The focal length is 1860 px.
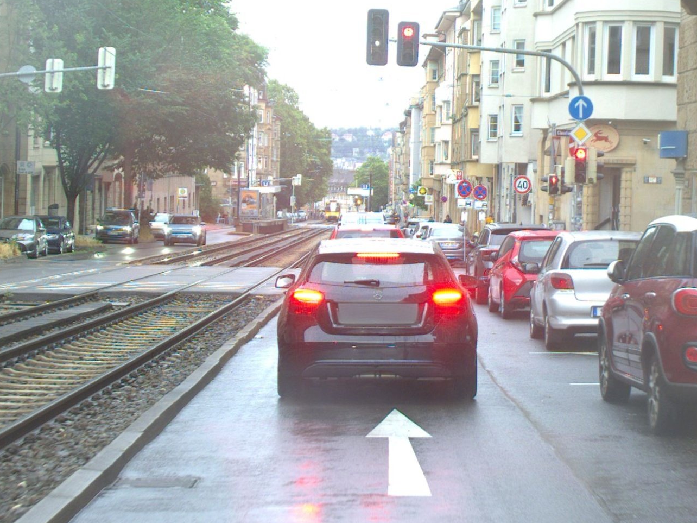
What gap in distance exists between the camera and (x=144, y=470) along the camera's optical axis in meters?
11.8

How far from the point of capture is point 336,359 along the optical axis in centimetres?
1569

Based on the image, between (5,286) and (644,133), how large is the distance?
2434cm

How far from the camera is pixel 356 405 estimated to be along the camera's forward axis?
15.8 metres

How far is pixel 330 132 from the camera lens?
15.7 metres

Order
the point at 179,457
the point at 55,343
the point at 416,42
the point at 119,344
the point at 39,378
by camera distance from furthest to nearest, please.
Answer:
1. the point at 416,42
2. the point at 119,344
3. the point at 55,343
4. the point at 39,378
5. the point at 179,457

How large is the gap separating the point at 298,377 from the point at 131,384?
258cm

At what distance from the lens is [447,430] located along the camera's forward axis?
13.9m

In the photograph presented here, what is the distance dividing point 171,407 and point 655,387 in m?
4.09

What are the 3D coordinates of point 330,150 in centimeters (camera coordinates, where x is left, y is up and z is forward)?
(15, 93, 1564)

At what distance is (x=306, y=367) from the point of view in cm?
1575

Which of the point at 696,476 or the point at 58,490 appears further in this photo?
the point at 696,476

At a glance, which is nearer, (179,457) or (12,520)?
(12,520)

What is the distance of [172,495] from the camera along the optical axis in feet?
34.6

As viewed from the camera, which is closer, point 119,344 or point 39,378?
point 39,378

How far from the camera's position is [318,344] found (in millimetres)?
15737

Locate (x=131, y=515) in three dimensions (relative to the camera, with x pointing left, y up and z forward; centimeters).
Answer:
(118, -137, 1017)

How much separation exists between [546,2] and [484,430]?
214ft

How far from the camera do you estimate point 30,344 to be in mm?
23562

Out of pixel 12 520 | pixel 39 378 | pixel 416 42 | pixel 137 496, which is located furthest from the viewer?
pixel 416 42

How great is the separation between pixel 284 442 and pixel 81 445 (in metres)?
1.48

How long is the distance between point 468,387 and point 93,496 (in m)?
6.33

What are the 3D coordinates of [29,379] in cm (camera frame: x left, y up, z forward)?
(325, -119, 1906)
